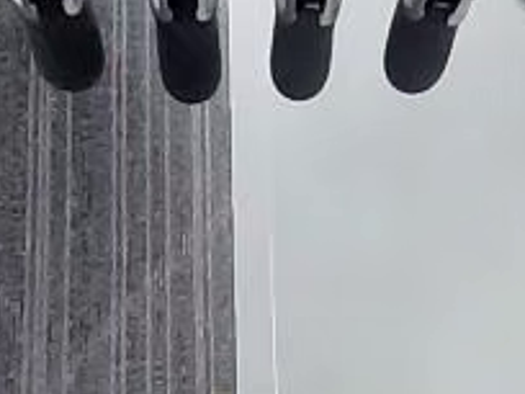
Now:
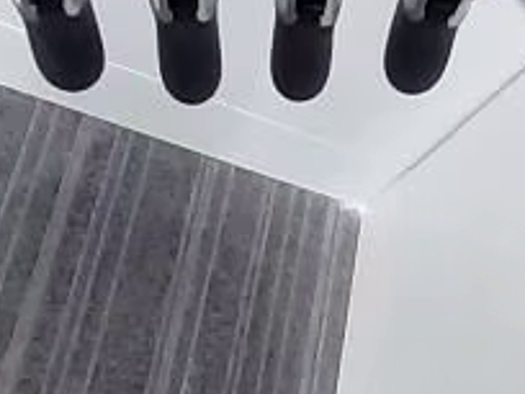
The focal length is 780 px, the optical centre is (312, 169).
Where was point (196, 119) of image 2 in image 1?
out of view
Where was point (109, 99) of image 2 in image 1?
out of view
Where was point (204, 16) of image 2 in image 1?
on the gripper
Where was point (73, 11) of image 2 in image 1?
on the gripper
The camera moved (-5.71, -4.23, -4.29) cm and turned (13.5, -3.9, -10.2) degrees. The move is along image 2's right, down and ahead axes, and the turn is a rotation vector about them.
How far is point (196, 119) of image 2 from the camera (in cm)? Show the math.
In image 1: out of view, so can't triangulate
Estimated depth: about 68.8 cm
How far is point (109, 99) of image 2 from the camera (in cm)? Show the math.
In image 1: out of view, so can't triangulate
Estimated depth: about 68.9 cm
